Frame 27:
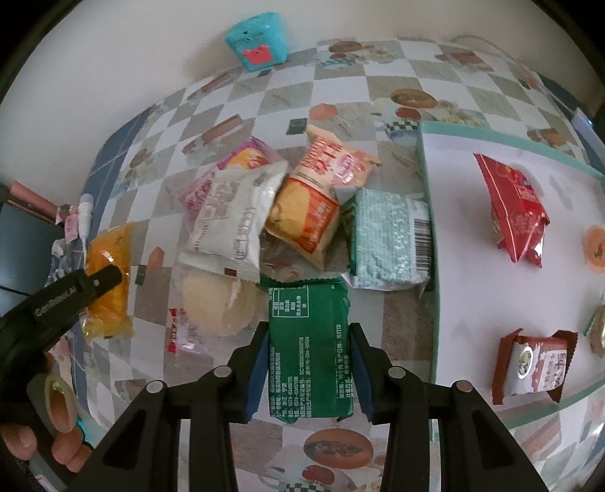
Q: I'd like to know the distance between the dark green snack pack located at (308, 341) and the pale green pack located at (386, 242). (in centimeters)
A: roughly 7.2 cm
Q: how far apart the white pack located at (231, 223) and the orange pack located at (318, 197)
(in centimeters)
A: roughly 6.0 cm
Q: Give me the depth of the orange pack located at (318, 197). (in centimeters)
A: roughly 15.1 cm
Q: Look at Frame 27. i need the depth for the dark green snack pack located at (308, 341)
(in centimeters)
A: roughly 10.3 cm
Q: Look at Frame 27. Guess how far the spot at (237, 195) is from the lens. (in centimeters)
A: roughly 14.5 cm
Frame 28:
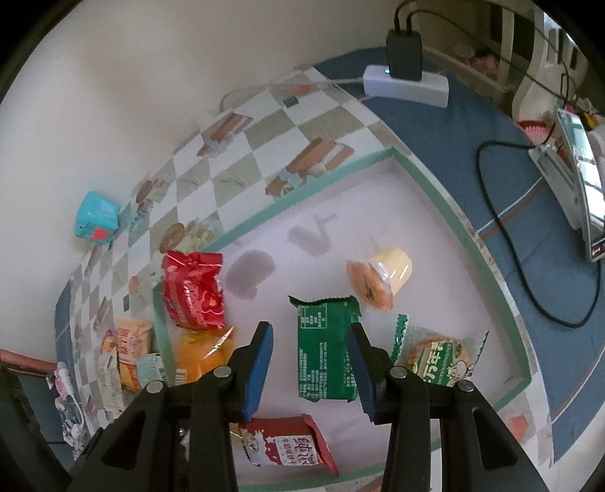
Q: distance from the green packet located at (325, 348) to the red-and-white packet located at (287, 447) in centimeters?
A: roughly 8.7 cm
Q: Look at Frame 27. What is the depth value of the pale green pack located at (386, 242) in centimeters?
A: roughly 13.1 cm
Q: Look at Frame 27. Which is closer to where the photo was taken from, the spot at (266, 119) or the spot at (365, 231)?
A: the spot at (365, 231)
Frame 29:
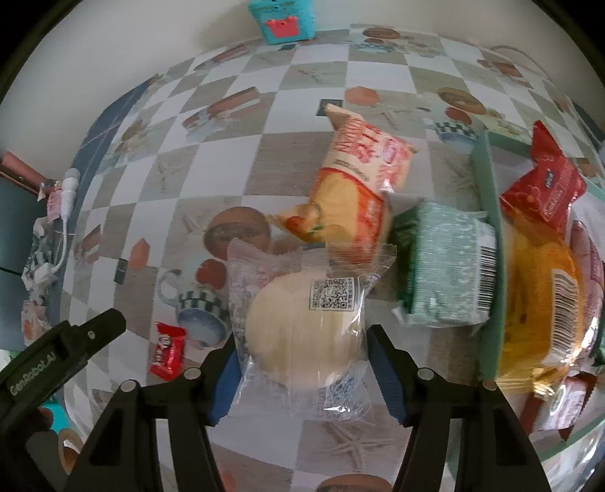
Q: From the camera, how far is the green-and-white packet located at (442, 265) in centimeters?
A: roughly 9.0 cm
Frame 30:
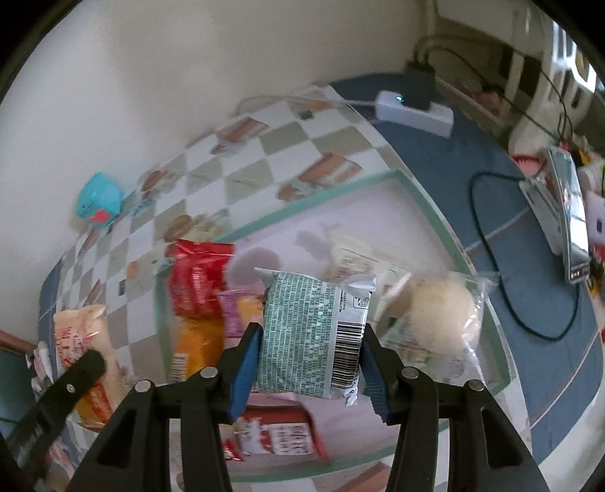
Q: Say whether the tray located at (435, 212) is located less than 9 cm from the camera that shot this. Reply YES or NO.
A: NO
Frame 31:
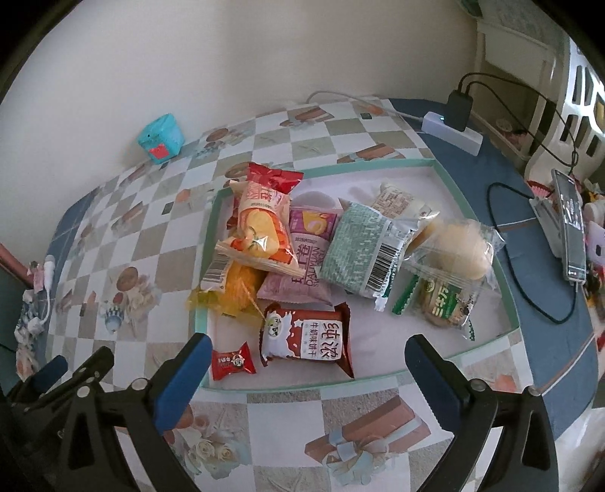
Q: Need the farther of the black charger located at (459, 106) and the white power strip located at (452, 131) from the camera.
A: the white power strip
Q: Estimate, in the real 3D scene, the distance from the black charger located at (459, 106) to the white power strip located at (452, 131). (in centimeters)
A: roughly 5.2 cm
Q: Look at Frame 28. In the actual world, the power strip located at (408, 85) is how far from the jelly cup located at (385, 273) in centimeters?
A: roughly 25.4 cm
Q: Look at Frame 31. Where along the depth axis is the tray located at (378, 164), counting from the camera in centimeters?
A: roughly 26.0 cm
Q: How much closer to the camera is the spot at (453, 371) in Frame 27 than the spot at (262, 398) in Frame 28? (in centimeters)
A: 5.3 cm
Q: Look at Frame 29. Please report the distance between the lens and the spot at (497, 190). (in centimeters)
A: roughly 9.5 cm
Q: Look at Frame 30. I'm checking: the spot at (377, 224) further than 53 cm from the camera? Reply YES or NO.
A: NO
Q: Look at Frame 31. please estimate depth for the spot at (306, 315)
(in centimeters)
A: roughly 18.3 cm
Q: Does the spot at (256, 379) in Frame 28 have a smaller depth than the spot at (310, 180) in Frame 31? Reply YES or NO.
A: YES
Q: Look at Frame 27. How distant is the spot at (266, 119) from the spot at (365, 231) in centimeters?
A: roughly 19.4 cm
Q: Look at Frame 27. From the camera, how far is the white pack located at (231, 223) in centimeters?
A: roughly 14.2 cm
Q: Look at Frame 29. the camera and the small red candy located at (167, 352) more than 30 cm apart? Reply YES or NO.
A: NO
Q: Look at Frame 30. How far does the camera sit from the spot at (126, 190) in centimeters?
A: roughly 37.1 cm
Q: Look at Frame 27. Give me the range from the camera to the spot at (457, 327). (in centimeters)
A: roughly 13.3 cm
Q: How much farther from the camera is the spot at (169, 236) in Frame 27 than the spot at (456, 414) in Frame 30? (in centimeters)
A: 16.3 cm
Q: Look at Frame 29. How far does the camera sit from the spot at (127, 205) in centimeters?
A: roughly 19.1 cm
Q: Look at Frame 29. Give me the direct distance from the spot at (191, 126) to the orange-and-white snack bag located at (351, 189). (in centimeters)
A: roughly 20.6 cm
